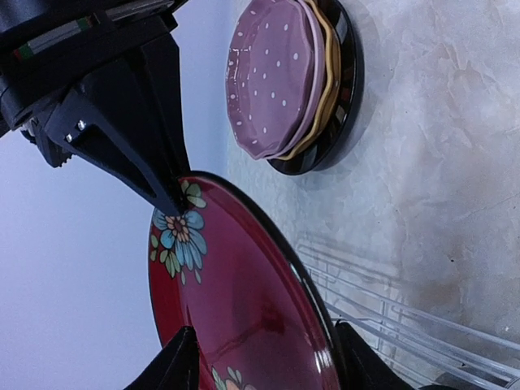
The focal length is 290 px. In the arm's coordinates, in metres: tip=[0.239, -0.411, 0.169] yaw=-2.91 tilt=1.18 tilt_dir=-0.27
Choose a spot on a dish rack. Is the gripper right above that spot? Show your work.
Dish rack: pixel (428, 349)
Where the gripper would land: (469, 263)
Error right in the image ≈ -0.027 m
Error up in the image ≈ -0.079 m
Image right, in the arm's axes = (cos(yaw), sin(yaw)) = (cos(-2.91), sin(-2.91)) = (-0.973, -0.230)
Image up, in the arm's axes = (-sin(yaw), cos(yaw)) = (0.230, -0.973)
Move = error right × image right + error up × image up = -0.027 × (-0.973, -0.230) + (-0.079) × (0.230, -0.973) = (0.008, 0.083) m
Goal = tip + move = (0.239, -0.411) + (0.008, 0.083) = (0.247, -0.328) m
Distance to move = √(0.008² + 0.083²) = 0.083 m
Lined up (within 0.02 m)? 0.083 ≥ 0.02, so no
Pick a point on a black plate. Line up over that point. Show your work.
Black plate: pixel (342, 122)
Where the gripper would land: (469, 263)
Error right in the image ≈ -0.104 m
Error up in the image ≈ 0.116 m
Image right, in the arm's axes = (cos(yaw), sin(yaw)) = (cos(-2.91), sin(-2.91)) = (-0.973, -0.230)
Image up, in the arm's axes = (-sin(yaw), cos(yaw)) = (0.230, -0.973)
Move = error right × image right + error up × image up = -0.104 × (-0.973, -0.230) + 0.116 × (0.230, -0.973) = (0.128, -0.089) m
Goal = tip + move = (0.239, -0.411) + (0.128, -0.089) = (0.367, -0.500) m
Distance to move = √(0.128² + (-0.089)²) = 0.156 m
Lined up before moving (within 0.02 m)? 0.156 ≥ 0.02, so no
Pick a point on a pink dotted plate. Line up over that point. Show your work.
Pink dotted plate: pixel (270, 76)
Where the gripper would land: (469, 263)
Error right in the image ≈ -0.182 m
Error up in the image ≈ 0.185 m
Image right, in the arm's axes = (cos(yaw), sin(yaw)) = (cos(-2.91), sin(-2.91)) = (-0.973, -0.230)
Image up, in the arm's axes = (-sin(yaw), cos(yaw)) = (0.230, -0.973)
Move = error right × image right + error up × image up = -0.182 × (-0.973, -0.230) + 0.185 × (0.230, -0.973) = (0.220, -0.138) m
Goal = tip + move = (0.239, -0.411) + (0.220, -0.138) = (0.459, -0.549) m
Distance to move = √(0.220² + (-0.138)²) = 0.260 m
Lined up before moving (within 0.02 m)? 0.260 ≥ 0.02, so no
